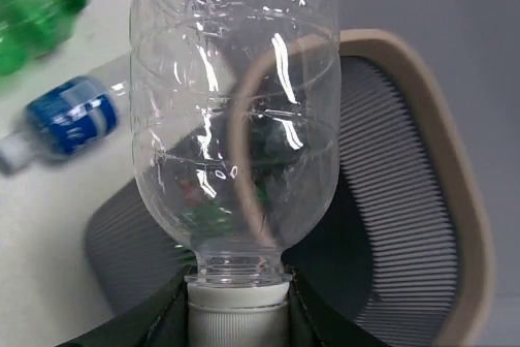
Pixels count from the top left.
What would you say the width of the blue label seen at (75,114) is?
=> 7.3 centimetres.
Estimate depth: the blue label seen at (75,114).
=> 39.3 centimetres.
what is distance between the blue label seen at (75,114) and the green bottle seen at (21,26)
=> 9.5 centimetres.
